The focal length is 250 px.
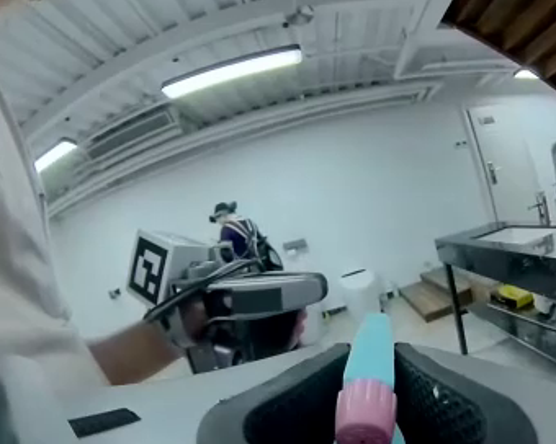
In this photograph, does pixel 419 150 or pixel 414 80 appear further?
pixel 419 150

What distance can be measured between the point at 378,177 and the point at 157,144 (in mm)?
2741

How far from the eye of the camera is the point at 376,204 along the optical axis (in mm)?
2887

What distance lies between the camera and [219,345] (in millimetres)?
241

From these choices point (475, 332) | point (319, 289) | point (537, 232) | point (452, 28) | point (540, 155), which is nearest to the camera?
point (319, 289)

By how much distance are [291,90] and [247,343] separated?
10.575ft

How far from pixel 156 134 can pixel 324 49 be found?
205.8 cm

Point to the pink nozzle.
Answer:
(363, 420)

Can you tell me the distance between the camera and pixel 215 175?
10.936 feet

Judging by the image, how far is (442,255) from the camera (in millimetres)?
1251

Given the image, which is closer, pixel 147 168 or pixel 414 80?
pixel 414 80

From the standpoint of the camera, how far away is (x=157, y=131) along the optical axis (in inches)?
109.78

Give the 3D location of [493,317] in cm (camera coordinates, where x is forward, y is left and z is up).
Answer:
(95.8, -114.1, -55.6)

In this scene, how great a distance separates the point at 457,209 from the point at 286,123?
2.492 meters

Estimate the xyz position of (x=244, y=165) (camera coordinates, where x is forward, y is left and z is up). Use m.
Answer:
(3.252, 0.442, 0.710)

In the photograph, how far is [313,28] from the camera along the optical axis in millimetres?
1931

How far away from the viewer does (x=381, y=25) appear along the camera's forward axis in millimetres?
1866

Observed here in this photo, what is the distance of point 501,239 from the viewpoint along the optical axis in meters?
0.833
